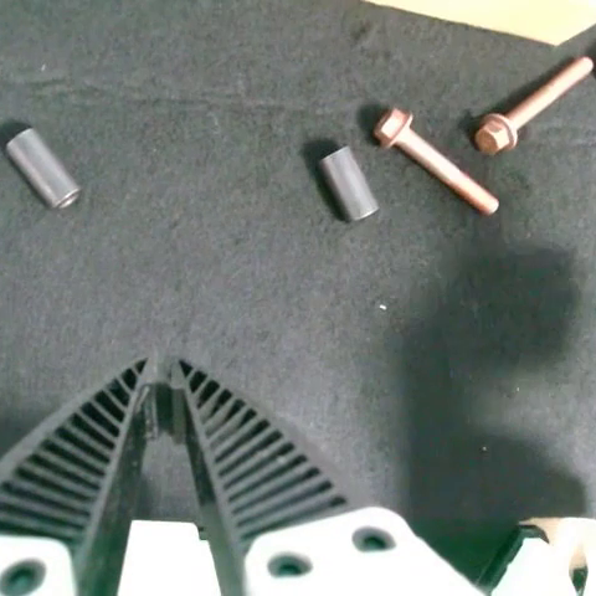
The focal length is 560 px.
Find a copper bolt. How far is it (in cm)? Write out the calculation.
Pixel: (395, 130)
Opposite edges: (380, 119), (495, 196)
Span in pixels = √((495 − 380)² + (196 − 119)²) = 138 px
Physical span ≈ 7.1 cm
Distance from the camera = focal length × physical span ÷ span in pixels = 560 × 7.1 ÷ 138 = 28.8 cm
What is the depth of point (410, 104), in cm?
27.6
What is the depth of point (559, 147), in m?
0.286
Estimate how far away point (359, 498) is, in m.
0.084
